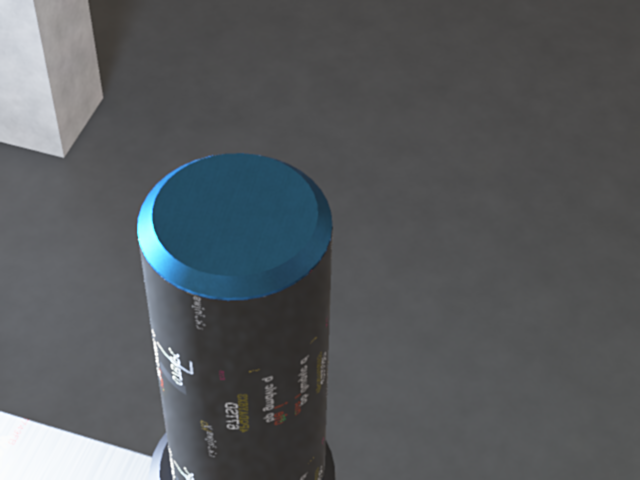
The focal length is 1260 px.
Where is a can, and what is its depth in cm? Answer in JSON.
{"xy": [240, 316], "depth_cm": 33.1}
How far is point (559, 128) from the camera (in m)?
2.017
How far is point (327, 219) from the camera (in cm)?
34.2
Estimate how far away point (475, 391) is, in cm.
168.0
